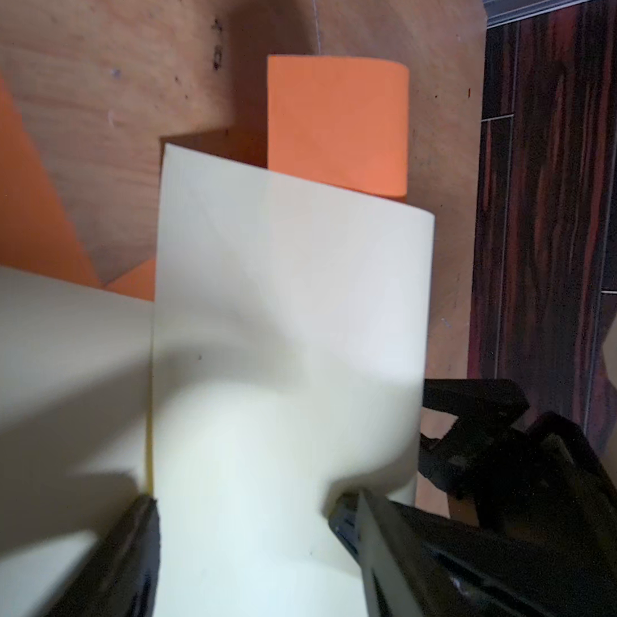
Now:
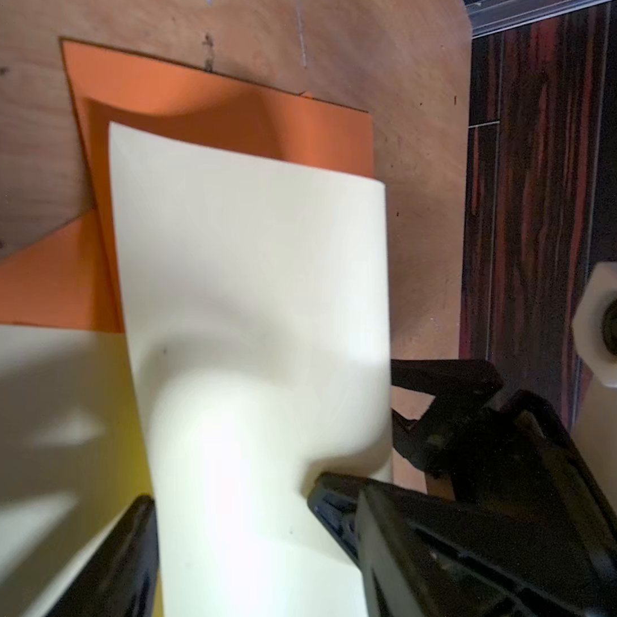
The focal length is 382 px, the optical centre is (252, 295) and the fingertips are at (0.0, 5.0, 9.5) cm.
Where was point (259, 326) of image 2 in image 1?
[291, 343]
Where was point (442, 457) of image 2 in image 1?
[465, 478]
